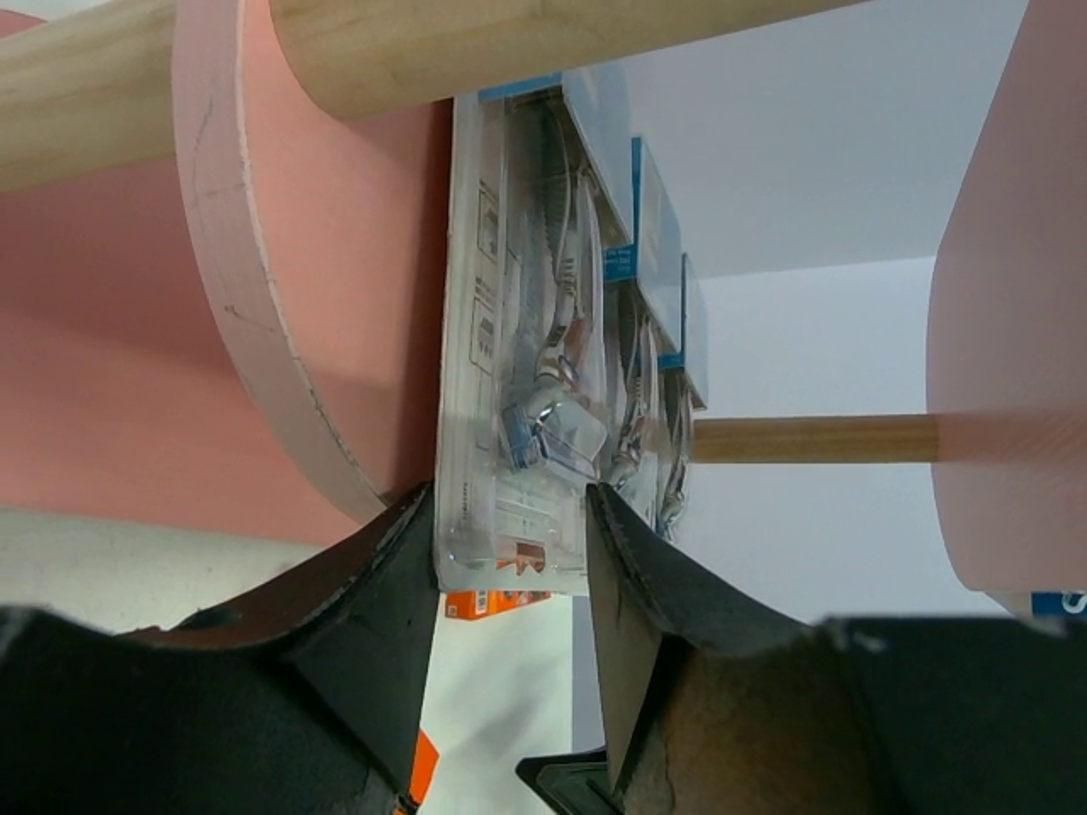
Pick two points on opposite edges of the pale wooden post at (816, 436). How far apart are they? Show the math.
Actual size ≈ 2.8 cm
Opposite edges: (816, 416), (816, 462)
Apparent size = 462 - 416 = 46 px
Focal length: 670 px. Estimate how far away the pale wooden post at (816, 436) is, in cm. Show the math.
Depth = focal length · actual size / apparent size = 670 · 2.8 / 46 = 40.8 cm
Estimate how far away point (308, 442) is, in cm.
12.8
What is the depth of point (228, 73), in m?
0.106
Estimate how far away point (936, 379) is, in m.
0.379
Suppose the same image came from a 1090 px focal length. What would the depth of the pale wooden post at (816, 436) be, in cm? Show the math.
Depth = focal length · actual size / apparent size = 1090 · 2.8 / 46 = 66.3 cm
